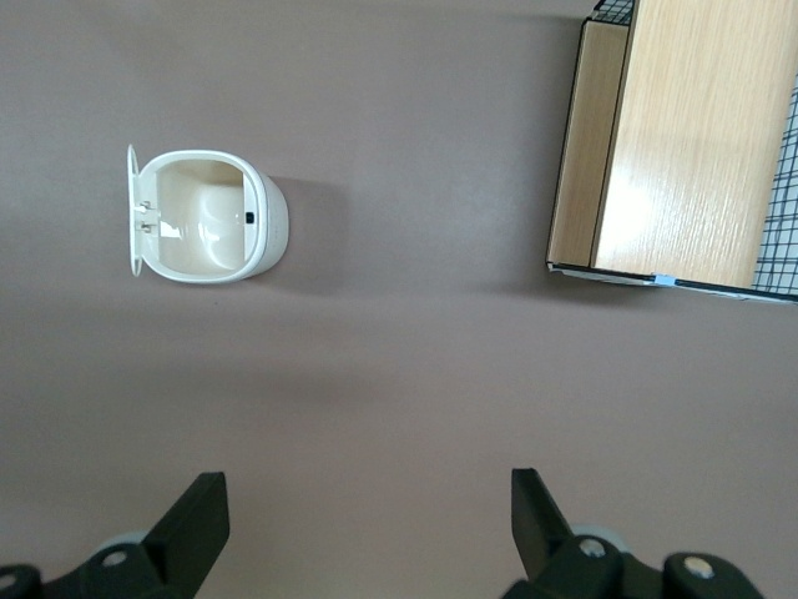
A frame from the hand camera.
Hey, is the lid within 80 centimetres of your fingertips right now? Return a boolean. true
